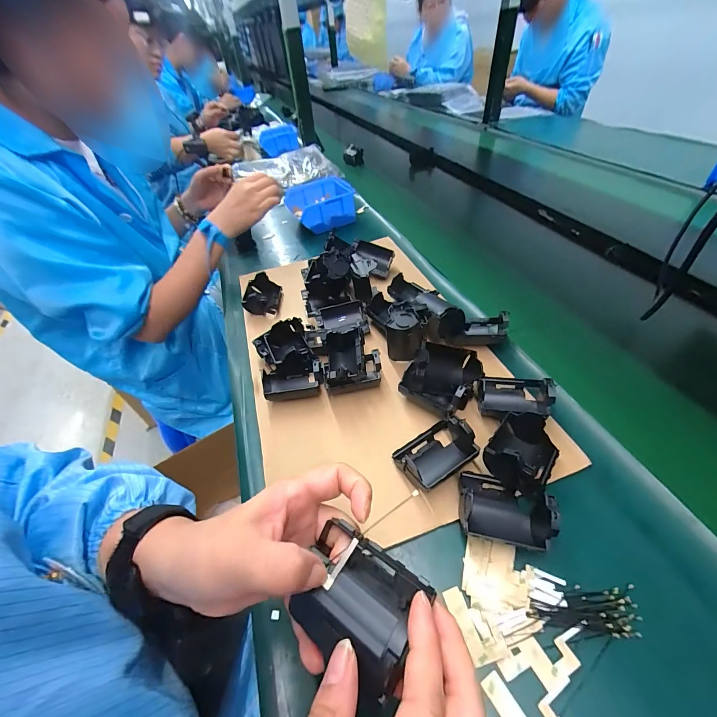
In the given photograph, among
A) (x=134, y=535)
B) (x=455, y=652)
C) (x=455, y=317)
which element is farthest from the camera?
(x=455, y=317)

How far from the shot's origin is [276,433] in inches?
14.75

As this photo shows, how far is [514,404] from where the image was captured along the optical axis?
1.150ft

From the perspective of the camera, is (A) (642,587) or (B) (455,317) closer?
(A) (642,587)

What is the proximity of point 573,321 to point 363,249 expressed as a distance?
13.39 inches

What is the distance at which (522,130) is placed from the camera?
1281mm

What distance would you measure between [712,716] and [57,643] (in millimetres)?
378

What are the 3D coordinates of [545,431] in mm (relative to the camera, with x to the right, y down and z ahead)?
(179, 70, 315)

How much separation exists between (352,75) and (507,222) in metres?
2.082

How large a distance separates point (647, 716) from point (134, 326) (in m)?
0.726

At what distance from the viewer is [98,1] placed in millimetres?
455

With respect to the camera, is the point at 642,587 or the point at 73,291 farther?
the point at 73,291

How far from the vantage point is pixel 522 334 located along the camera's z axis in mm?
510

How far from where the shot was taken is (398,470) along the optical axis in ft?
1.048

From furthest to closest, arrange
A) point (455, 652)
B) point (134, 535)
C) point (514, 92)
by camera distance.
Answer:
1. point (514, 92)
2. point (134, 535)
3. point (455, 652)

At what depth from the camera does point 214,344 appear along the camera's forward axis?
0.782 metres

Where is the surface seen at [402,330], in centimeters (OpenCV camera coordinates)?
(5.1, -3.2, 38.3)

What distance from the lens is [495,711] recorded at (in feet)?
0.702

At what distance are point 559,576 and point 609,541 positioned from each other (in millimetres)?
55

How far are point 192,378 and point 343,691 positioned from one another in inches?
28.55

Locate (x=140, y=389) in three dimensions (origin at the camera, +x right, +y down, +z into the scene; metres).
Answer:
(-0.492, 0.069, 0.743)

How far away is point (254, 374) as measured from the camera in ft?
1.435

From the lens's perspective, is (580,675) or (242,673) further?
(242,673)
